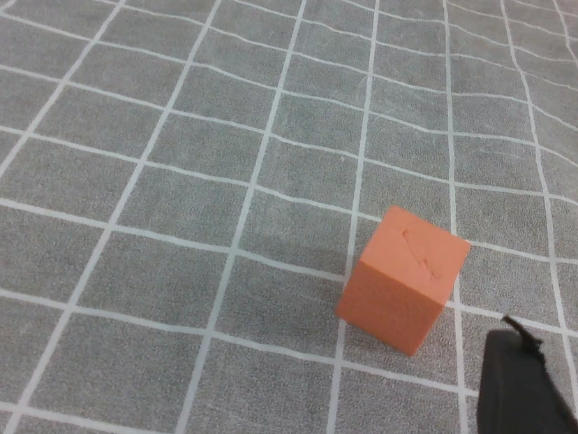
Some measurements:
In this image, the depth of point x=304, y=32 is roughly 37.7 cm.
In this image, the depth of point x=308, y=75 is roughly 34.8 cm.
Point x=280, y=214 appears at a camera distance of 27.1 cm.
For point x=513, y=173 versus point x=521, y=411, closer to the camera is point x=521, y=411.
